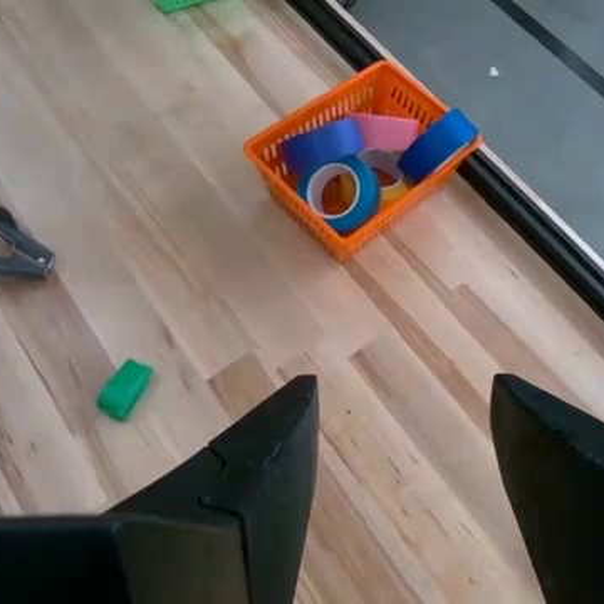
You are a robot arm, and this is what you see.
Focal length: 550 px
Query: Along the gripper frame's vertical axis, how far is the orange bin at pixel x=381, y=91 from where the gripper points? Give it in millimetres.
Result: Up by 61 mm.
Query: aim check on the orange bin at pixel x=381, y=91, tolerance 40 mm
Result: No.
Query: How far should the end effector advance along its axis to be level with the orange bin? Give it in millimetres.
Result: 397 mm.
